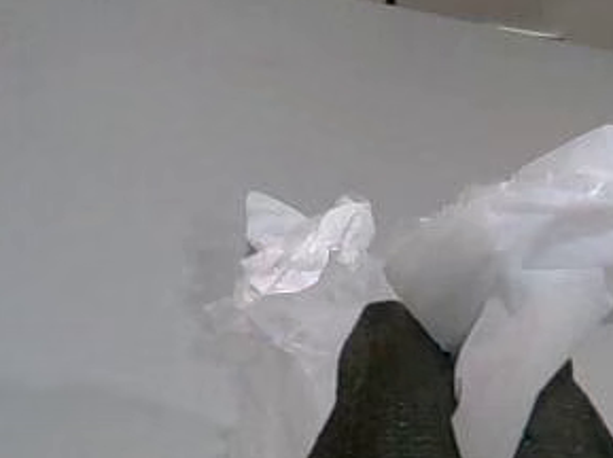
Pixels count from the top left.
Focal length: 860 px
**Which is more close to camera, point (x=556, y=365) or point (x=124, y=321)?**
point (x=556, y=365)

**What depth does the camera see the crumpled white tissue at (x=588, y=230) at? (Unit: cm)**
8.4

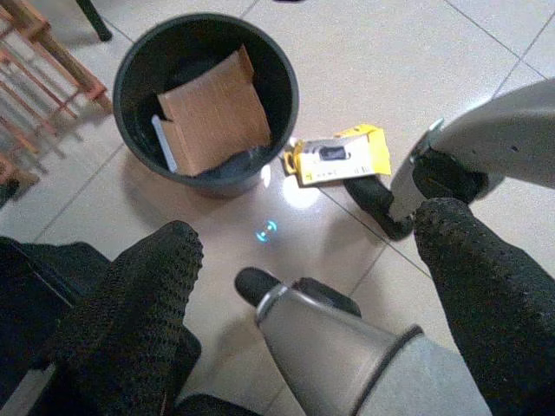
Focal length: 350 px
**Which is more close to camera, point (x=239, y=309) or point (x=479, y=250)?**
point (x=479, y=250)

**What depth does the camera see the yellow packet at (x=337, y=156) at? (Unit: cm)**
68.2

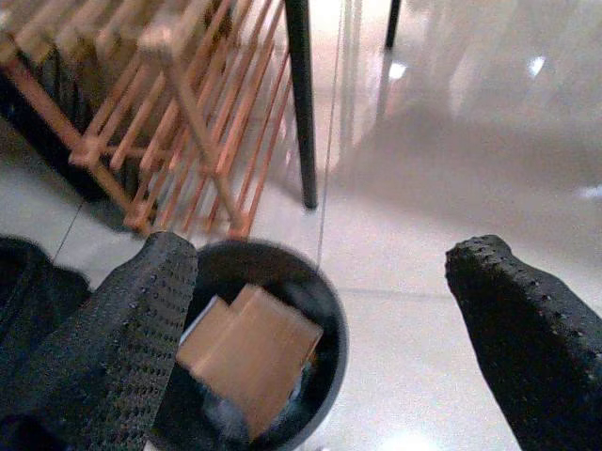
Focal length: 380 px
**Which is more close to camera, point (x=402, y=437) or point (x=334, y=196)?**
point (x=402, y=437)

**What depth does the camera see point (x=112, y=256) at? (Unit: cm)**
74.1

